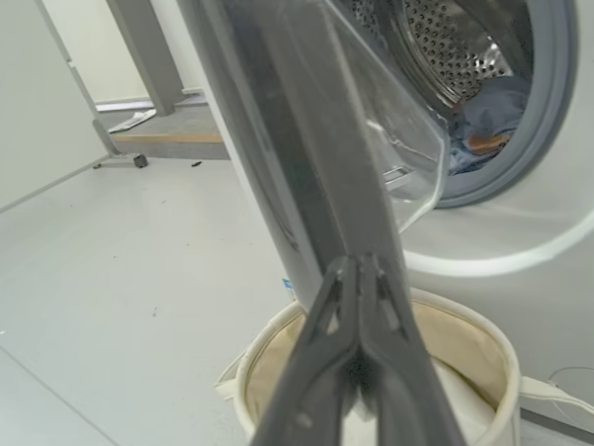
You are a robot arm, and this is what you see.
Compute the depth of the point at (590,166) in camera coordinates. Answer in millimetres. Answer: 353 millimeters
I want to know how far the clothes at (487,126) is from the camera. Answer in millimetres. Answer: 482 millimeters
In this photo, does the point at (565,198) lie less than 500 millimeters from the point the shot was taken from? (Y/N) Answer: Y
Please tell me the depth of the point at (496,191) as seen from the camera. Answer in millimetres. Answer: 425 millimeters
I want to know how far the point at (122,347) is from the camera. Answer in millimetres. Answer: 956 millimeters
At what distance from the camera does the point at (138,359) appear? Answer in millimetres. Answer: 916 millimeters
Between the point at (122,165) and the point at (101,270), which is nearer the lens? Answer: The point at (101,270)
